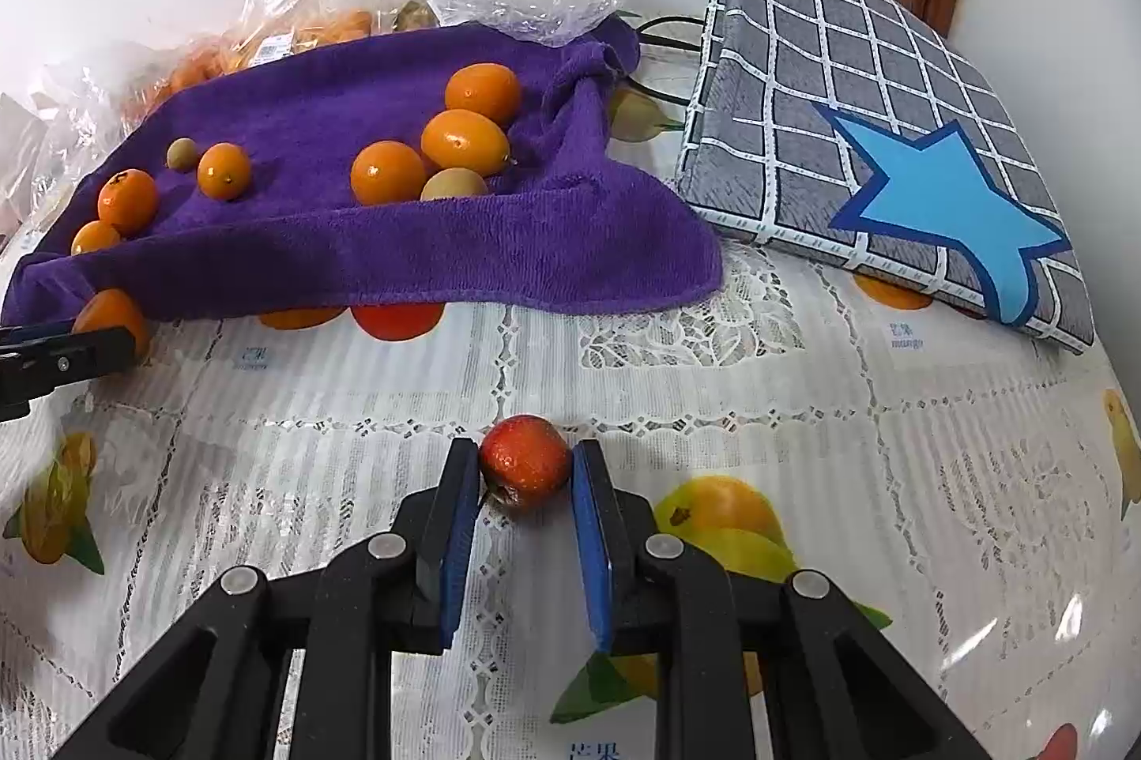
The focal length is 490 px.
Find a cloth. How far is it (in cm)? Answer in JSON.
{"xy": [578, 233], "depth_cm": 14.5}
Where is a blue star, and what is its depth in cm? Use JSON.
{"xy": [930, 190], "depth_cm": 16.3}
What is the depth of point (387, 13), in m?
0.33
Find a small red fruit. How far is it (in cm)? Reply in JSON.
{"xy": [525, 457], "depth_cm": 11.1}
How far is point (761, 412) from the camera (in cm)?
13.3
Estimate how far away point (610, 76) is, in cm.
20.2
